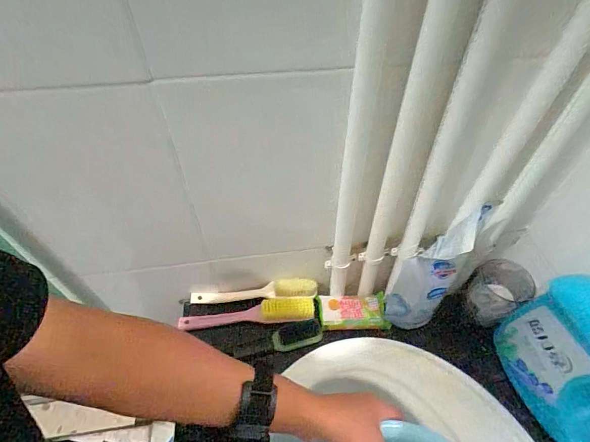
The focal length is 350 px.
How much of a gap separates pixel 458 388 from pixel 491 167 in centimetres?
32.1

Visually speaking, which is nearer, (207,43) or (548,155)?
(207,43)

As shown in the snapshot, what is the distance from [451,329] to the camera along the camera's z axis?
0.57 m

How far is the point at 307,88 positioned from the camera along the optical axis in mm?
369

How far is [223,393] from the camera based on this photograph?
345 millimetres

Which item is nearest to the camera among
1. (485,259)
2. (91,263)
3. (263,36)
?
(263,36)

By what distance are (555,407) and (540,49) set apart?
0.44 metres

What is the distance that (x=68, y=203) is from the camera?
0.43 m

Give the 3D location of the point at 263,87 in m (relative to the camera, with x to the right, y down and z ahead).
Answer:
(-0.032, -0.137, 0.356)

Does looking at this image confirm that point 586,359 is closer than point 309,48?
No

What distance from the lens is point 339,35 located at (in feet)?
0.94

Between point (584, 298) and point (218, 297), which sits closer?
point (584, 298)

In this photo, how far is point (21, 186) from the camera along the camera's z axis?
0.40m

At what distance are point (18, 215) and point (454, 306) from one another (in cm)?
62.4

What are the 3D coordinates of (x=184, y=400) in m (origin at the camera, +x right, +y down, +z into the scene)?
(-0.106, 0.173, 0.336)

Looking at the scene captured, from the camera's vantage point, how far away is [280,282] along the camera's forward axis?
2.016 ft

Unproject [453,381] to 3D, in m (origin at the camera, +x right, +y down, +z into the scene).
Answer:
(0.235, 0.238, 0.518)

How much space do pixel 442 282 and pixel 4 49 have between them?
21.68 inches

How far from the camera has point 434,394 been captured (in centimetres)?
51.3

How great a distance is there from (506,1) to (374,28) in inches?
4.34

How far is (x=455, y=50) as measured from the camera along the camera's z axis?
327mm

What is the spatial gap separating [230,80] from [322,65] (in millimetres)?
89

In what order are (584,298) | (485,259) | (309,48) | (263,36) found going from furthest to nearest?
(485,259) → (584,298) → (309,48) → (263,36)
